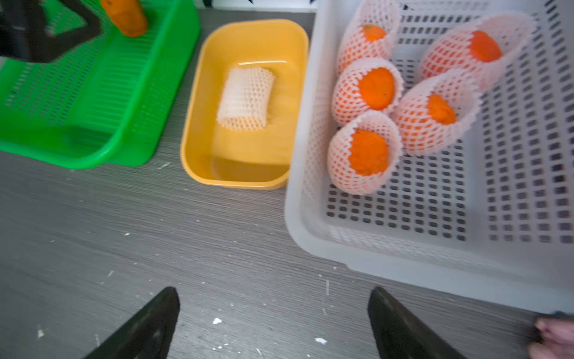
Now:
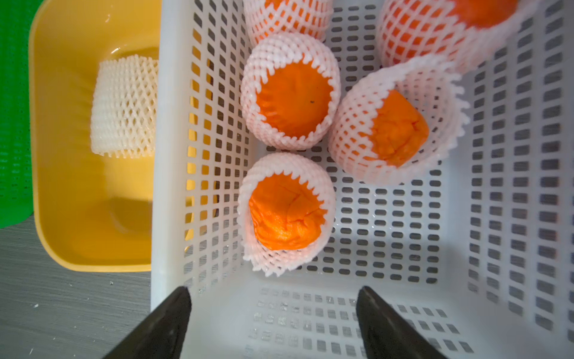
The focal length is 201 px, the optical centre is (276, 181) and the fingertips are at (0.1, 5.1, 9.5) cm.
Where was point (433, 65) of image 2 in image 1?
[460, 74]
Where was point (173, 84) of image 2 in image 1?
[316, 70]
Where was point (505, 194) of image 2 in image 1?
[509, 170]
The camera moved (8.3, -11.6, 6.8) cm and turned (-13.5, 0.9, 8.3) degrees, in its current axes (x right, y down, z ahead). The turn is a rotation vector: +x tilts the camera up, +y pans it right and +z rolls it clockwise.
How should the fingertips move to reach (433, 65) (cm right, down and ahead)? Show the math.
Match in image 1: (460, 74)
Lens distortion: small, but non-square pixels can throw off triangulation
Depth by eye ≈ 11.0 cm
Right of the camera ≈ 8.6 cm
Down from the camera ≈ -5.9 cm
Offset = (right, down, depth) − fingertips = (8.6, -5.9, 11.0) − (0.1, 5.1, 9.5) = (8.5, -11.0, 1.5) cm
Between the fingers? no
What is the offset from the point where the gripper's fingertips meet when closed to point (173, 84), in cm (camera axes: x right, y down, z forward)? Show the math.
Match in image 1: (316, 70)
Lens distortion: small
Without the rotation = (316, 70) rotated by (13.5, -0.9, -8.3) degrees = (297, -8)
Parallax in x = 297 − 173 = 124 px
Pixels from centre = 297 − 276 = 21 px
Depth = (focal length × move right − pixels from centre × move ahead) ÷ parallax = (201 × 8.3 − 21 × 6.8) ÷ 124 = (1668.3 − 142.8) ÷ 124 = 1525.5 ÷ 124 = 12.3 cm
Right of the camera ≈ -6.3 cm
Down from the camera ≈ -5.5 cm
Offset = (right, down, depth) − fingertips = (-6.3, -5.5, 12.3) − (0.1, 5.1, 9.5) = (-6.4, -10.6, 2.8) cm
Between the fingers? no
